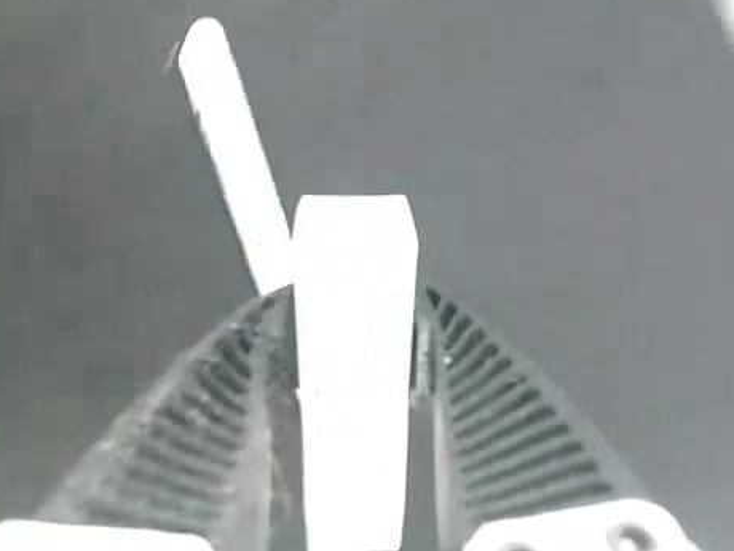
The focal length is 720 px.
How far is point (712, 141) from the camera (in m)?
0.321
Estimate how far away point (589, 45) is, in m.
0.302
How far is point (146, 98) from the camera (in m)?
0.231
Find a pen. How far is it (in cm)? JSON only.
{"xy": [232, 149], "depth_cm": 23.9}
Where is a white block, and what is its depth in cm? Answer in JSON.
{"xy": [355, 396], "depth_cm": 12.6}
